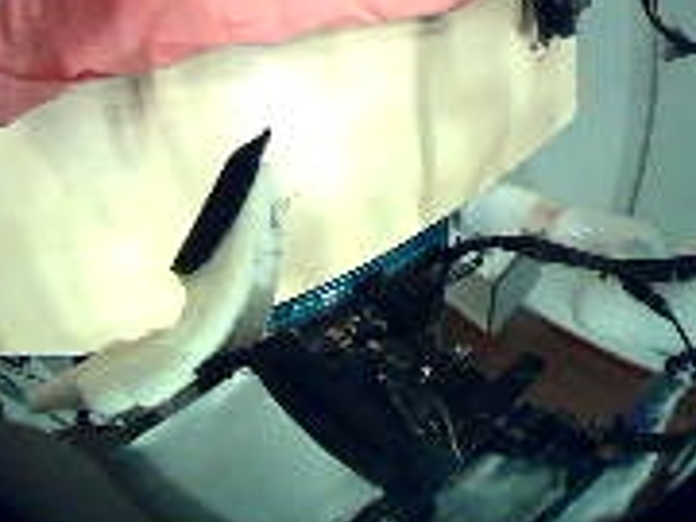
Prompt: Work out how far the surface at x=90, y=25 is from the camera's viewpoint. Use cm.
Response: Roughly 9.0 cm from the viewpoint.

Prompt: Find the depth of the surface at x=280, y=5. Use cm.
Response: The camera is 13.9 cm from the surface at x=280, y=5.

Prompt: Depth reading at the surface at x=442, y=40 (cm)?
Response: 24.9 cm, roughly.

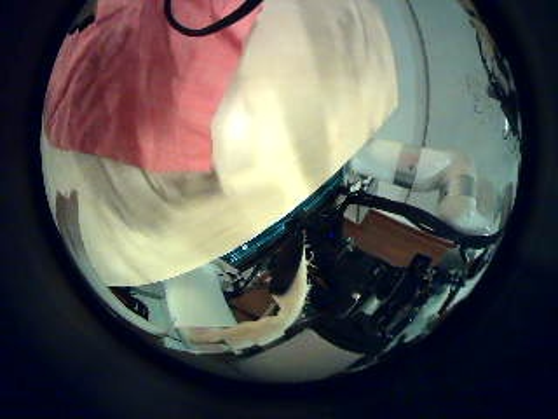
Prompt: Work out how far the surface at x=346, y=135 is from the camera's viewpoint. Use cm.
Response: Roughly 20.5 cm from the viewpoint.

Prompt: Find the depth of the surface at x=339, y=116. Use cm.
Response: The camera is 18.4 cm from the surface at x=339, y=116.

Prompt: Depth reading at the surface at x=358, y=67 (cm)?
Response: 19.8 cm, roughly.

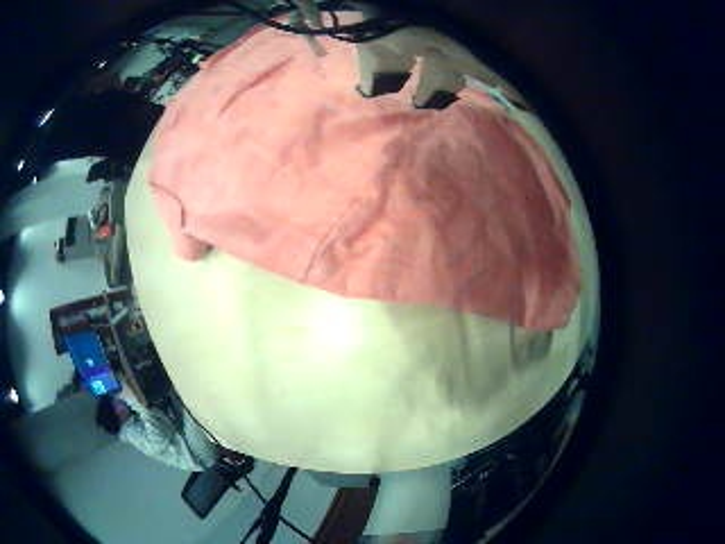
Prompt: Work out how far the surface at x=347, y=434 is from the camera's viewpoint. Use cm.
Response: Roughly 12.6 cm from the viewpoint.

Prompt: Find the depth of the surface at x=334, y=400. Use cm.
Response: The camera is 12.4 cm from the surface at x=334, y=400.

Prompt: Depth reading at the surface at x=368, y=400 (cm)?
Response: 11.0 cm, roughly.

